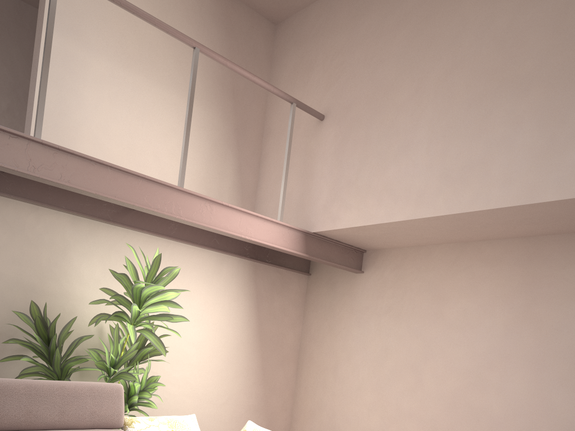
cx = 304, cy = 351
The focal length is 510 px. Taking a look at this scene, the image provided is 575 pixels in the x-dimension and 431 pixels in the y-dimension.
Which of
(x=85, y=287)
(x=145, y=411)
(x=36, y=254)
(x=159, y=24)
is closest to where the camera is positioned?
(x=159, y=24)

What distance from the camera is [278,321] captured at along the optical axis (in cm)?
493

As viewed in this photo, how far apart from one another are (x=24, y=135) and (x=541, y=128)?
111 inches

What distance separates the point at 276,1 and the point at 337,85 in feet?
3.59

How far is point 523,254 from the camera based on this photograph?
3571 mm

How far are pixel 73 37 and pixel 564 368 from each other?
13.3 feet

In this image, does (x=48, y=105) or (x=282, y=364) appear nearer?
(x=48, y=105)

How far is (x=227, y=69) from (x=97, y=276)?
2.20m

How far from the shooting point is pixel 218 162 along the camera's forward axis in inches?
175

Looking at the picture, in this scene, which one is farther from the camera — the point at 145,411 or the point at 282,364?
the point at 282,364

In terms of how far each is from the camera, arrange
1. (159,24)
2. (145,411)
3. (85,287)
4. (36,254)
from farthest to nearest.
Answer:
1. (145,411)
2. (85,287)
3. (36,254)
4. (159,24)

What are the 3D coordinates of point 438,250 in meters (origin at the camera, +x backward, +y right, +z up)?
(-4.07, 1.07, 0.81)

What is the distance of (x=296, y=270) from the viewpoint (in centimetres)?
498

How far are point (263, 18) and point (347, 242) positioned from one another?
88.9 inches

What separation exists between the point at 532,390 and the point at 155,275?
2.65 metres

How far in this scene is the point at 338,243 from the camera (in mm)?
4366

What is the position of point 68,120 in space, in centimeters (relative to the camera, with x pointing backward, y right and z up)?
(-359, -167, 163)

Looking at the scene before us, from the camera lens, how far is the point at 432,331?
4052 millimetres

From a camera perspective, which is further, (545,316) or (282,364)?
(282,364)

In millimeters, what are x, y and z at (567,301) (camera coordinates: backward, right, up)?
(-3329, 1721, 329)

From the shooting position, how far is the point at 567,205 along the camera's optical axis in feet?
9.28

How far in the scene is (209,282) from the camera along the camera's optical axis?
437 centimetres

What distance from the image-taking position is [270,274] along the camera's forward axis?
15.8 ft
